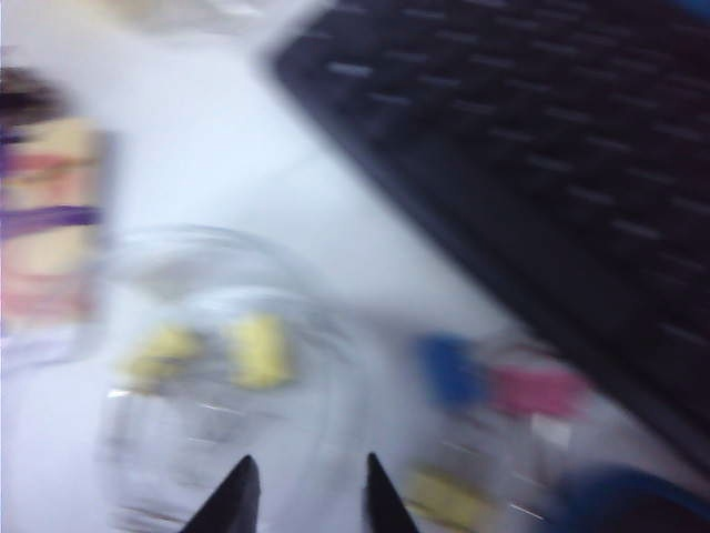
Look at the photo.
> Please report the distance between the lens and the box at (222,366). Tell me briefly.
The camera is 7.6 inches from the box at (222,366).
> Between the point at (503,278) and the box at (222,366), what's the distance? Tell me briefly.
It comes to 4.3 inches.
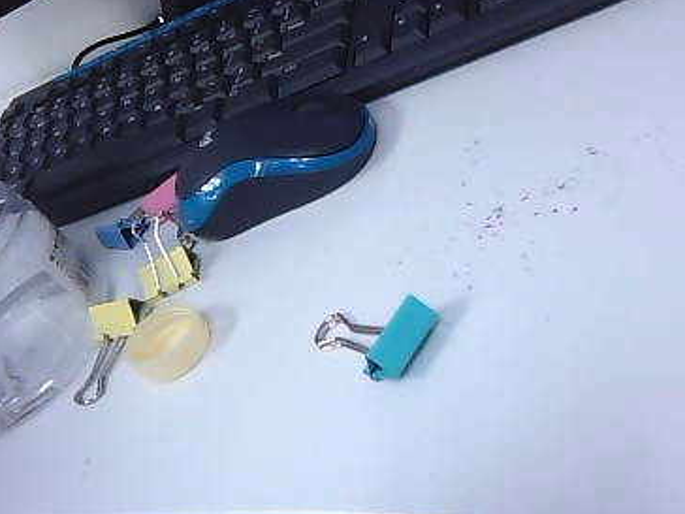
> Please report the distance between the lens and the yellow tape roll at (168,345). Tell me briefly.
The camera is 13.1 inches from the yellow tape roll at (168,345).
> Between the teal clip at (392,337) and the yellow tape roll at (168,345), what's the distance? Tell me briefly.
It comes to 4.2 inches.
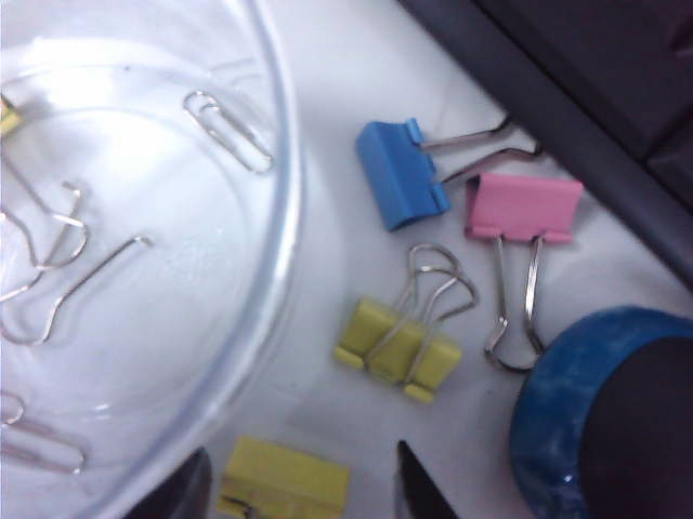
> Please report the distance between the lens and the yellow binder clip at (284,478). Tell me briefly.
The camera is 4.1 inches from the yellow binder clip at (284,478).
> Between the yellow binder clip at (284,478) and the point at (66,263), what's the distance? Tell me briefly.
It comes to 2.7 inches.
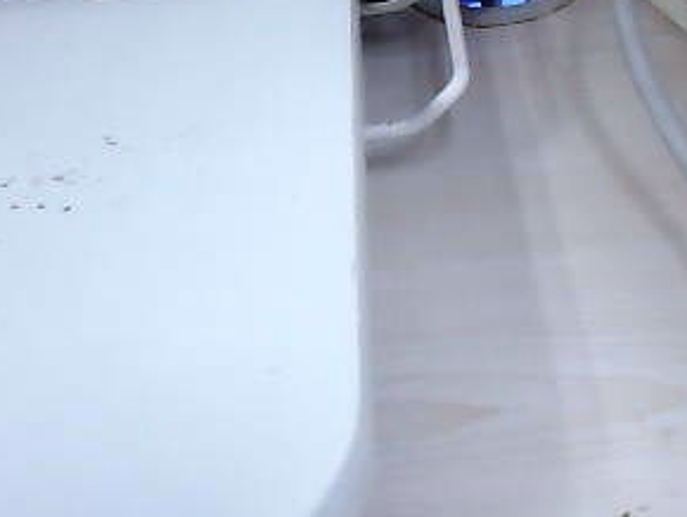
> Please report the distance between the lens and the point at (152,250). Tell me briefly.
The camera is 10.0 inches from the point at (152,250).
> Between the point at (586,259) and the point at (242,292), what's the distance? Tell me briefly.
It comes to 4.8 inches.
